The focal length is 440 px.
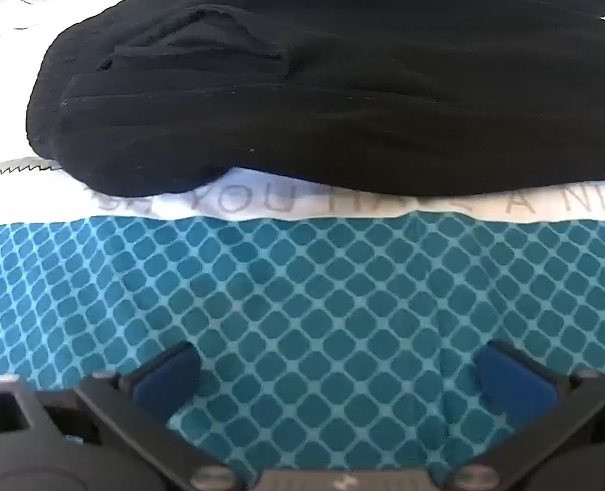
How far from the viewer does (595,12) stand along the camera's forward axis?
10.39 inches

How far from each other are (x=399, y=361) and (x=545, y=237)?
0.09 m

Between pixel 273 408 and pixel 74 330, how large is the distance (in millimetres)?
92

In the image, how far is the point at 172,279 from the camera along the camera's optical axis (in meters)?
0.18

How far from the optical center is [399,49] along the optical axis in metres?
0.22

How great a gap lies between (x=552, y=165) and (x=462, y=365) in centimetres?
11.0

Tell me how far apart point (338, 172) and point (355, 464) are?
11.8cm

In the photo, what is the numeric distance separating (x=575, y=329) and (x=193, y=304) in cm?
14.7

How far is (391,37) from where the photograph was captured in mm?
223

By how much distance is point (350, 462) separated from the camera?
127mm

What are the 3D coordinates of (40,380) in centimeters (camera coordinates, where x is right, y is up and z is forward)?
(-11.0, -5.5, 15.5)

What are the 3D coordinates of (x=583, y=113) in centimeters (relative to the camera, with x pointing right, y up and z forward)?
(15.0, 7.2, 19.6)

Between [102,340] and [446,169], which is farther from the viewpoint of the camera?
[446,169]

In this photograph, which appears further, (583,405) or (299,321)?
(299,321)

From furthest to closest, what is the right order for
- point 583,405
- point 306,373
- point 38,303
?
point 38,303, point 306,373, point 583,405

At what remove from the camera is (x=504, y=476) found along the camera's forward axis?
0.06 m

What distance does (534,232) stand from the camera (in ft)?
0.56

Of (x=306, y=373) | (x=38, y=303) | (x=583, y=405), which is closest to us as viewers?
(x=583, y=405)

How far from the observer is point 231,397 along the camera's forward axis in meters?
0.14

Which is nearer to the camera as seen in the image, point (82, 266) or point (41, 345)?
point (41, 345)

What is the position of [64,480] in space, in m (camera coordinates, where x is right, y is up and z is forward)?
(-0.038, -0.036, 0.055)

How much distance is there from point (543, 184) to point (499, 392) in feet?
0.36

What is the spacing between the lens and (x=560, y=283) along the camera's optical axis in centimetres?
15.4
